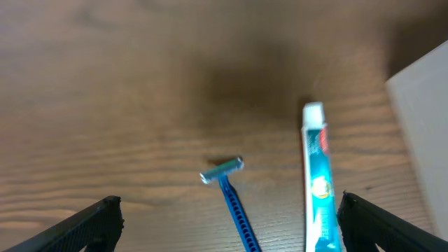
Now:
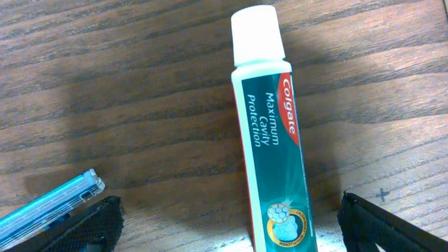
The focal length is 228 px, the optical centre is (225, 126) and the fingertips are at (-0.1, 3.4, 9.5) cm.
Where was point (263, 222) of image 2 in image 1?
[311, 185]
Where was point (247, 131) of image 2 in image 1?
[306, 149]
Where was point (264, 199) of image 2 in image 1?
[312, 174]
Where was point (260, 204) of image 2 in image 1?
[310, 177]
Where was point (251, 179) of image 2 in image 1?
[307, 167]
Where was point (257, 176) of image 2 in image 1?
[310, 166]
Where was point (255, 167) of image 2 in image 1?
[309, 162]
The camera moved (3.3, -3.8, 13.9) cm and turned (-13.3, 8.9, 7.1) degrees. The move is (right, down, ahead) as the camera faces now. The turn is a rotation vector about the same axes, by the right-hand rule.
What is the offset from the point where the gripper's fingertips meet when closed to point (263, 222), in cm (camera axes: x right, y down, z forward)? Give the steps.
In image 1: (311, 185)
Lens distortion: small
Without the rotation = (311, 185) rotated by (13.3, -8.9, -7.1) degrees = (274, 121)
Parallax in y = 121 - 222 = -101 px
Pixels from centre = 121 - 126 = -5 px
Depth = (focal length * move down - pixels from centre * move ahead) / parallax = (228 * (-3.8) - (-5) * 13.9) / (-101) = (-866.4 - (-69.5)) / (-101) = -796.9 / (-101) = 7.9 cm
Right of the camera = (x - centre x) * depth / focal length = (263 - 225) * 7.9 / 228 = 1.3 cm
Down from the camera = (y - centre y) * depth / focal length = (222 - 126) * 7.9 / 228 = 3.3 cm
Offset = (right, down, depth) - fingertips = (1.3, 3.3, 7.9) - (-0.1, 3.4, 9.5) = (1.4, -0.1, -1.6) cm
Is that point where the fingertips would close? yes
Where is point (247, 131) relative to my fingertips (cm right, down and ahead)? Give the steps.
In image 1: (306, 149)
Lens distortion: small
Without the rotation = (306, 149) rotated by (13.3, -8.9, -7.1) degrees = (267, 88)
Parallax in y = 88 - 131 = -43 px
Pixels from centre = 88 - 126 = -38 px
Depth = (focal length * move down - pixels from centre * move ahead) / parallax = (228 * (-3.8) - (-38) * 13.9) / (-43) = (-866.4 - (-528.2)) / (-43) = -338.2 / (-43) = 7.9 cm
Right of the camera = (x - centre x) * depth / focal length = (247 - 225) * 7.9 / 228 = 0.8 cm
Down from the camera = (y - centre y) * depth / focal length = (131 - 126) * 7.9 / 228 = 0.2 cm
Offset = (right, down, depth) - fingertips = (0.8, 0.2, 7.9) - (-0.1, 3.4, 9.5) = (0.9, -3.2, -1.6) cm
Is that point where the fingertips would close? no
